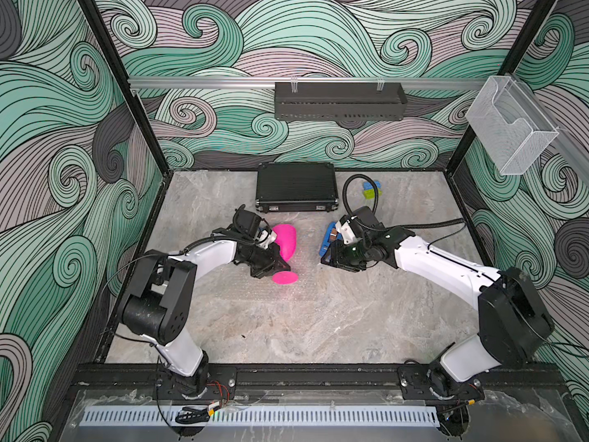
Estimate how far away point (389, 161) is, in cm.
125.4
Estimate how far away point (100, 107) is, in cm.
87.5
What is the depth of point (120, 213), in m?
0.979
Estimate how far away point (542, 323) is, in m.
0.458
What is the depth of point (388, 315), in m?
0.859
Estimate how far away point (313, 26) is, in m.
0.857
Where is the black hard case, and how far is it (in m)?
(275, 191), 1.107 m
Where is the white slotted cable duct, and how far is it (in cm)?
(224, 416), 71.1 cm
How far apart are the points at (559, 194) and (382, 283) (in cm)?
51.6
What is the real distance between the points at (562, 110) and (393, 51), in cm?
46.6
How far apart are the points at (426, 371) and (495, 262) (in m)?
0.479
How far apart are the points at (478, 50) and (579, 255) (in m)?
0.627
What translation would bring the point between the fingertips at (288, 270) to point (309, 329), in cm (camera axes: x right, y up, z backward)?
6.0, -15.2, 4.8
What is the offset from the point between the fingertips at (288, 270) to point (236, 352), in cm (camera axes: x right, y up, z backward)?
-13.8, -19.6, 8.5
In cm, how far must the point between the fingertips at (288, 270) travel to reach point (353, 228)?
27.4
